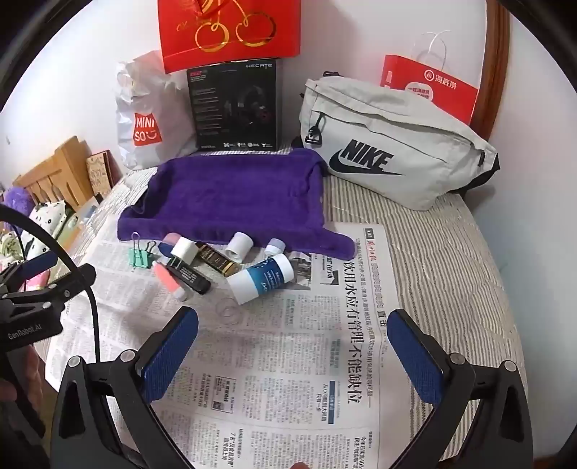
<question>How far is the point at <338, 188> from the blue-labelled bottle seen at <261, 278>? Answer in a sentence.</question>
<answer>That's roughly 25.5 centimeters.</answer>
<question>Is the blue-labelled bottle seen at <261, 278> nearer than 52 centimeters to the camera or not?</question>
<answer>yes</answer>
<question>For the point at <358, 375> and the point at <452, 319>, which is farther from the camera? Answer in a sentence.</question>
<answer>The farther one is the point at <452, 319>.</answer>
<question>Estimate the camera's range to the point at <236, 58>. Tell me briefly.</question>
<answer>About 32.9 centimeters from the camera.</answer>
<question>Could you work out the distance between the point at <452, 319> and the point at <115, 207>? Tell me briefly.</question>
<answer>Looks like 67.6 centimeters.</answer>
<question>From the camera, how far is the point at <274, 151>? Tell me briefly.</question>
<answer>Approximately 51.4 centimeters.</answer>
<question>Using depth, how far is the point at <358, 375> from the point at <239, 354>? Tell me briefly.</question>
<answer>approx 13.0 centimeters</answer>
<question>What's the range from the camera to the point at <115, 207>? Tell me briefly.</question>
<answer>Close to 38.6 centimeters.</answer>
